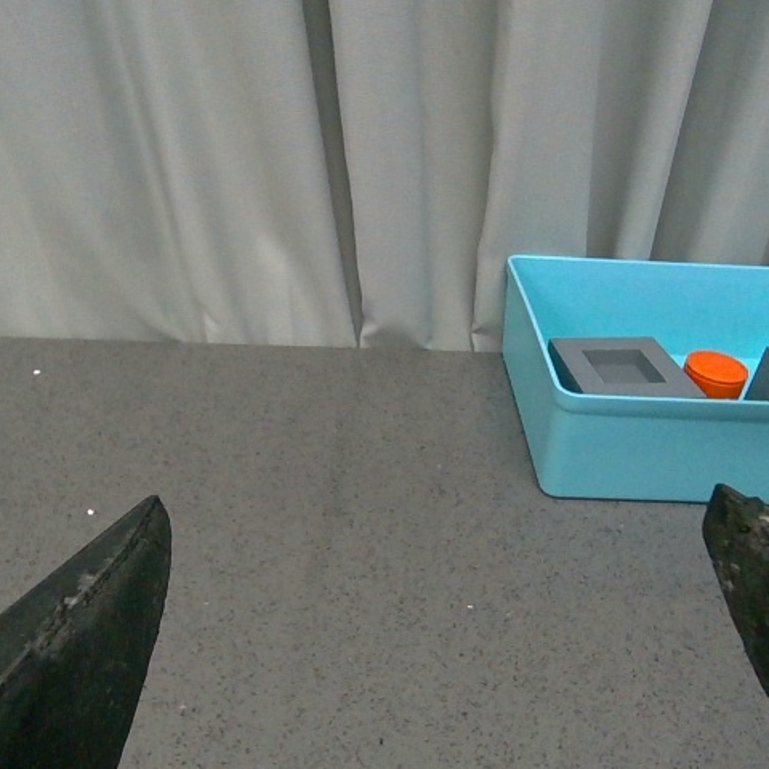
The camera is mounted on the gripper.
the light-blue plastic bin near (599, 447) left or right of hand: Right
gripper advance to level with the light-blue plastic bin near (599, 447): 294 mm
